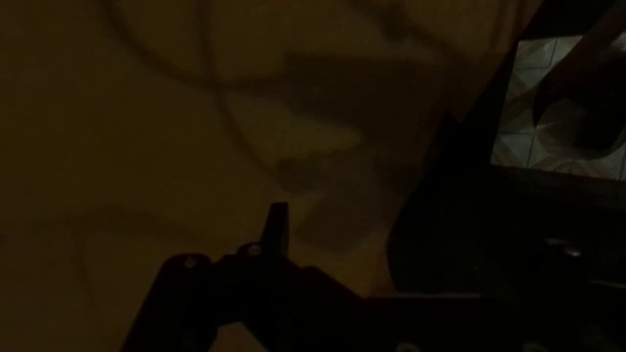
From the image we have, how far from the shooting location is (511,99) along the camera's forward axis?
30.1 cm

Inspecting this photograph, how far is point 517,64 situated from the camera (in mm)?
304

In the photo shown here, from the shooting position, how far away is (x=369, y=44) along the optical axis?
0.313 meters

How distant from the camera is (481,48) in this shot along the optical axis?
40.5 cm

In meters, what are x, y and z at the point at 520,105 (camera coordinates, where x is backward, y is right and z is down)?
(-0.295, 0.168, -0.059)

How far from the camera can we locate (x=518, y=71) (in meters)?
0.302

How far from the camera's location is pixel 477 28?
0.384 metres

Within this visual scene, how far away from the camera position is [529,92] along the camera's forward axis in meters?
0.294

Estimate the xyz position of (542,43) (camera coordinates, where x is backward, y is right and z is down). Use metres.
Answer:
(-0.297, 0.188, -0.111)

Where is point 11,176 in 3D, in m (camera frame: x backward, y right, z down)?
(-0.208, -0.176, -0.001)

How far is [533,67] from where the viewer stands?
0.296 metres

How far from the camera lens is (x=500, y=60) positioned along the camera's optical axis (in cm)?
43.3
